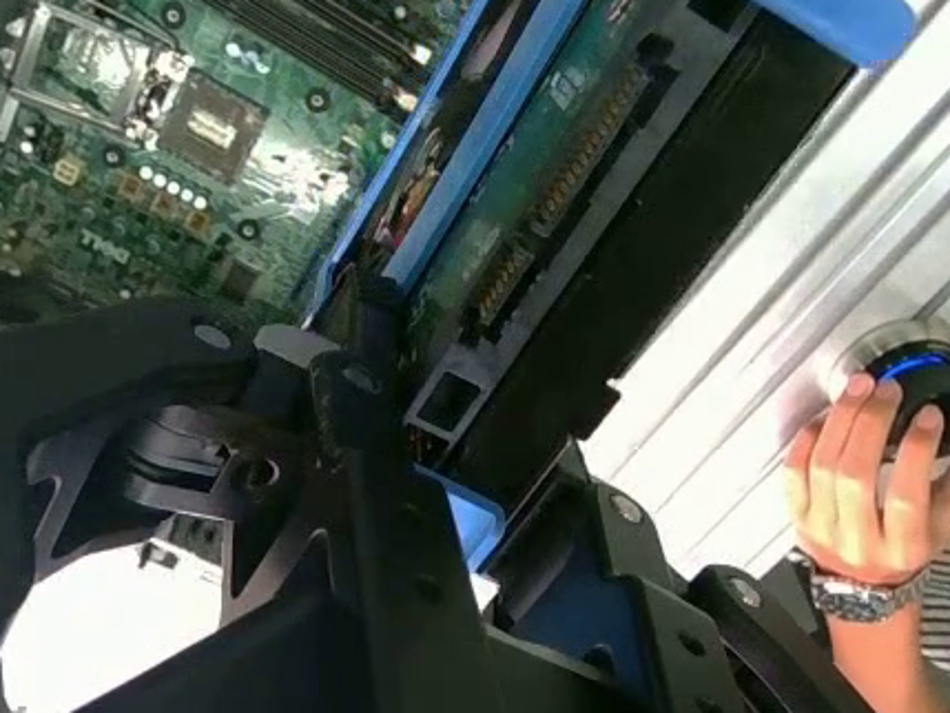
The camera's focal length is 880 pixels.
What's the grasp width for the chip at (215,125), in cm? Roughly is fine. roughly 4 cm
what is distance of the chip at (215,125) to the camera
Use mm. roughly 423 mm
